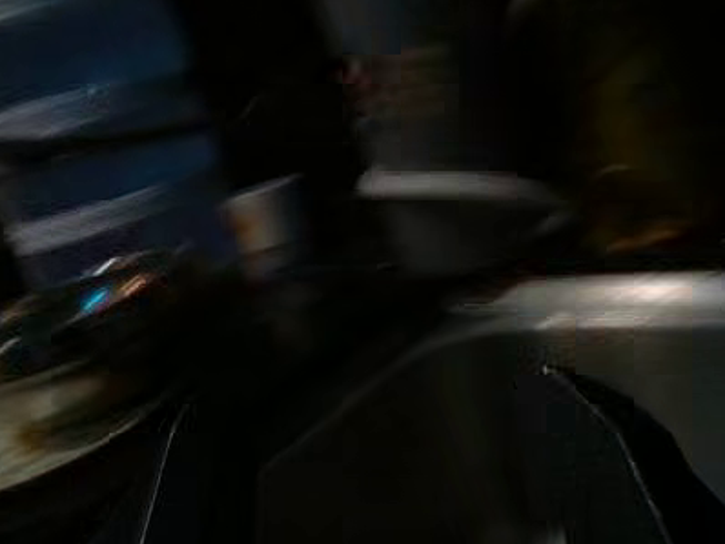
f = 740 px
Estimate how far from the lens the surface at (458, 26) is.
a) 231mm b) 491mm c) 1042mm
b) 491mm
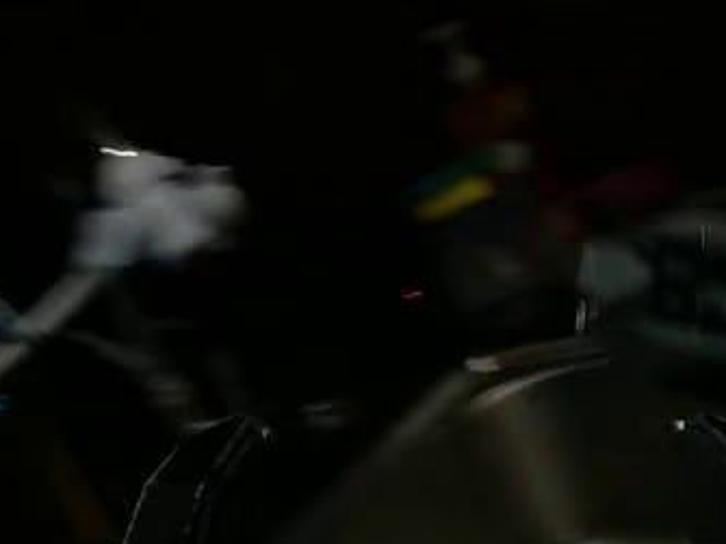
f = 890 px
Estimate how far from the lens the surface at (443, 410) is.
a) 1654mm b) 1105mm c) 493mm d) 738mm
d) 738mm
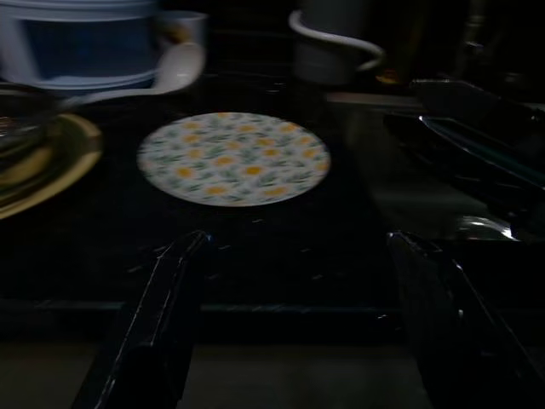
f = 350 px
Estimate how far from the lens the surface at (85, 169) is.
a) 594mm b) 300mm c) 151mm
b) 300mm
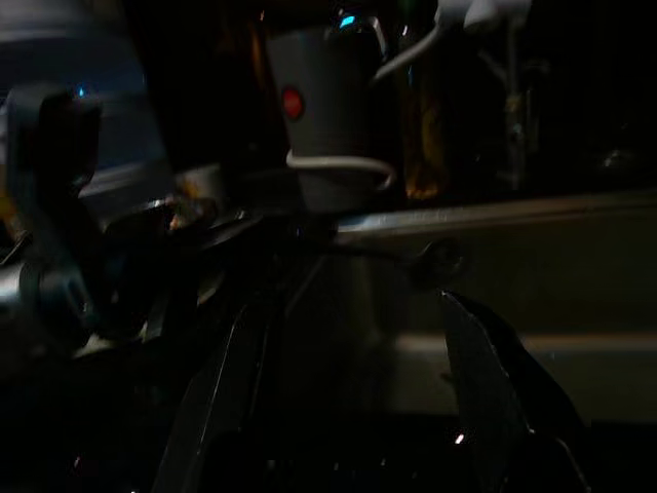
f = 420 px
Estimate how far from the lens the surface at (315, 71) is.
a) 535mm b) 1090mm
a) 535mm
